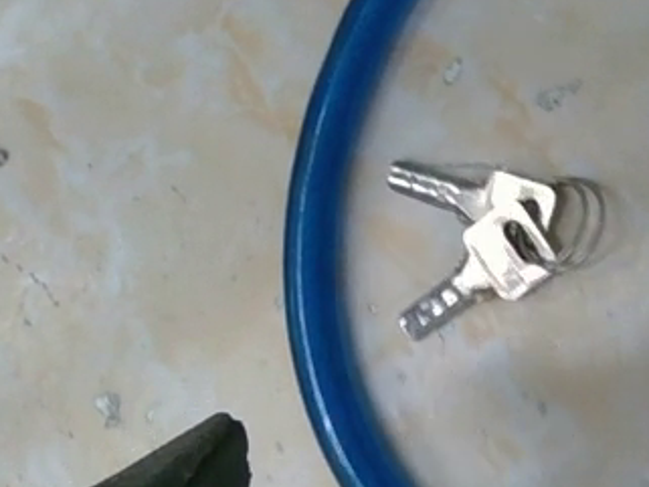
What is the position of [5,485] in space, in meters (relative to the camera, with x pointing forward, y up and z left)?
(0.268, -0.070, 0.090)

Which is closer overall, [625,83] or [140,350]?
[625,83]

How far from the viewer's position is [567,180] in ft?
0.605

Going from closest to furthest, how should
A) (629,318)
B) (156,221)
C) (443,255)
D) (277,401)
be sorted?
(629,318)
(443,255)
(277,401)
(156,221)

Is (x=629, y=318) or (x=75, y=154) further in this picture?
(x=75, y=154)

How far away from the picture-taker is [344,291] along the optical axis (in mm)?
212

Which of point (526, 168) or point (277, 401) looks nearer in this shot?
point (526, 168)

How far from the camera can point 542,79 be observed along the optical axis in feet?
0.617

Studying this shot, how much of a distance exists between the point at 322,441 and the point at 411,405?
0.87 inches

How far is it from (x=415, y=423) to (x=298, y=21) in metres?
0.101

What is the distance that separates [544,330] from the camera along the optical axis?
7.32 inches

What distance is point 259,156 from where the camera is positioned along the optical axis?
0.225 meters

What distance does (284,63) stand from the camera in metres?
0.222

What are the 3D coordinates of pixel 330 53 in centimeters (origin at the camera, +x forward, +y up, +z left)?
(20.4, 4.2, -0.2)

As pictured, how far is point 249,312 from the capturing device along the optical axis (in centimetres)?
22.6

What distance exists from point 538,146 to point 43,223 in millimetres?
144

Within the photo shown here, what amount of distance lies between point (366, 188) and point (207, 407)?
7.1 cm

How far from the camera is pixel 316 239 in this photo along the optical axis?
20.7 centimetres

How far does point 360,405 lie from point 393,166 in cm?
5.7

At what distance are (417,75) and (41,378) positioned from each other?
138 millimetres

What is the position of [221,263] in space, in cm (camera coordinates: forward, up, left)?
(23.1, -0.5, 2.5)

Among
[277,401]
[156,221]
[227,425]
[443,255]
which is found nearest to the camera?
[227,425]

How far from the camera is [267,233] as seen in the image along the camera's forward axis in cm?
22.4
